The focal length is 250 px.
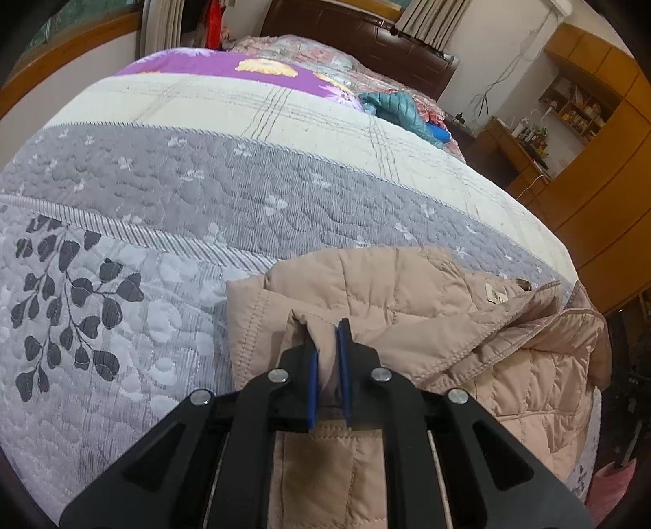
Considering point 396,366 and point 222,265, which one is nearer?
point 396,366

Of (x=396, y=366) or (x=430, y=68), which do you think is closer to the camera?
(x=396, y=366)

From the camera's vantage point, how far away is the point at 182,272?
15.6 centimetres

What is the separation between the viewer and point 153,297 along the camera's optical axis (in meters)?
0.14

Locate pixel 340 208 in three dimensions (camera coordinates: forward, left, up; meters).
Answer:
(0.235, -0.012, 0.057)

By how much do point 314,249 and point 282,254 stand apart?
0.088 feet

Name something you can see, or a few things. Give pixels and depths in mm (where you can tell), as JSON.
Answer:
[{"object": "purple flowered quilt", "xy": [228, 67], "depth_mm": 497}, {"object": "grey quilted bedspread", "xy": [121, 252], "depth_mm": 143}, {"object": "dark headboard", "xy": [366, 36]}, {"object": "beige quilted jacket", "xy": [407, 296], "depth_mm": 178}]

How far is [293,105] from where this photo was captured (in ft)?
1.06

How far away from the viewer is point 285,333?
122 millimetres

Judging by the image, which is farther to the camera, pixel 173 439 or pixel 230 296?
pixel 230 296

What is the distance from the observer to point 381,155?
1.044ft

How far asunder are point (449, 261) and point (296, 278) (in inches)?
5.86

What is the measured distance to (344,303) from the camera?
0.520 feet

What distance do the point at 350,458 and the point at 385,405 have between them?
0.07 meters

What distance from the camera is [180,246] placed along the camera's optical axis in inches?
6.44

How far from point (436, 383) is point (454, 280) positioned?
106 mm

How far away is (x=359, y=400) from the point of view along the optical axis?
0.07 meters

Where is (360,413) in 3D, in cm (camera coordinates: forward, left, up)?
(6.9, -1.0, -4.6)
